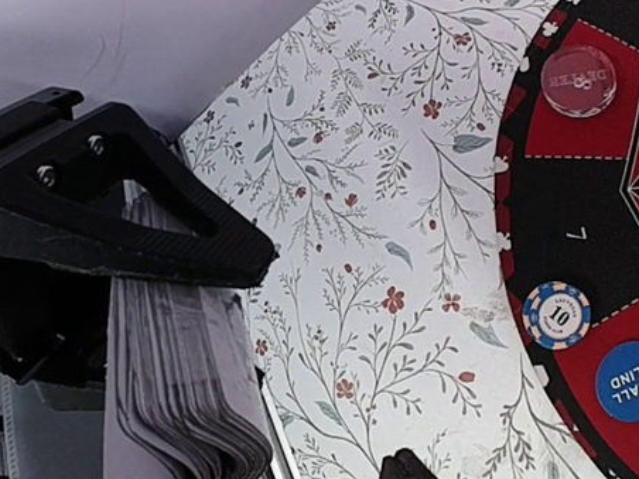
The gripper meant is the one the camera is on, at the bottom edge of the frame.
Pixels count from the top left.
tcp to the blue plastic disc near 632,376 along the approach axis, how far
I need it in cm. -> Approximately 9.7cm
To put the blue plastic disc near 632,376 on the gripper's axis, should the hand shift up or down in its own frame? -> Down
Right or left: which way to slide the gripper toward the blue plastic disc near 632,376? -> Right
